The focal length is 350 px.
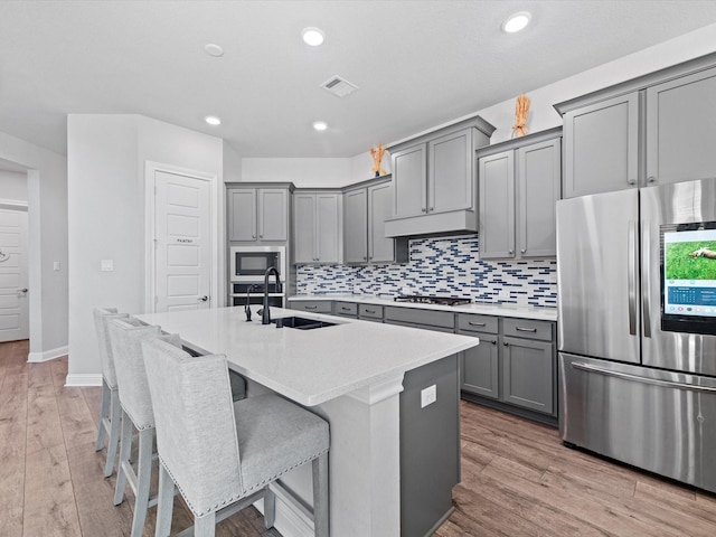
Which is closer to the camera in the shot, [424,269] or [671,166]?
[671,166]

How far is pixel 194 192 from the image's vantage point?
4.17 metres

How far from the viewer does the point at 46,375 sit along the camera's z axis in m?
4.12

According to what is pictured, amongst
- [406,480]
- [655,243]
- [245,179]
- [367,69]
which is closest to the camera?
[406,480]

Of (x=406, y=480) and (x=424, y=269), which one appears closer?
(x=406, y=480)

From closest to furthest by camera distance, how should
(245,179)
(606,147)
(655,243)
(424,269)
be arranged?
(655,243) < (606,147) < (424,269) < (245,179)

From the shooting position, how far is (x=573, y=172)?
260 cm

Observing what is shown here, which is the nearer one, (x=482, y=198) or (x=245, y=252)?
(x=482, y=198)

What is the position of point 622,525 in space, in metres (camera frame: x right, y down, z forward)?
(1.27, 1.23, 1.66)

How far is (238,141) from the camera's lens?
4.53m

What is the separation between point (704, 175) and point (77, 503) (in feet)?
13.2

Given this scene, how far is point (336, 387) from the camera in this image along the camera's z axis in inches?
40.9

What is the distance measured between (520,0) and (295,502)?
9.98ft

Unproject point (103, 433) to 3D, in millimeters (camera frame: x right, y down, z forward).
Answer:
(-1763, 1143, 2391)

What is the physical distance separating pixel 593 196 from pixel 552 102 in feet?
4.56

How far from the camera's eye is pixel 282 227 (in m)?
4.68

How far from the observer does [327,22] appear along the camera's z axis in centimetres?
233

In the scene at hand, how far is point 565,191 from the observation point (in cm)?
265

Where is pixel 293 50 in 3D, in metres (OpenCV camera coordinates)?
(-0.49, -1.66, 2.63)

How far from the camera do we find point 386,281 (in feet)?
15.5

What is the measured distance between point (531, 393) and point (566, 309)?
0.81 metres

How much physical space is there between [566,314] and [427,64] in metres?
2.20

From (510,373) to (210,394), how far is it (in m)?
2.57
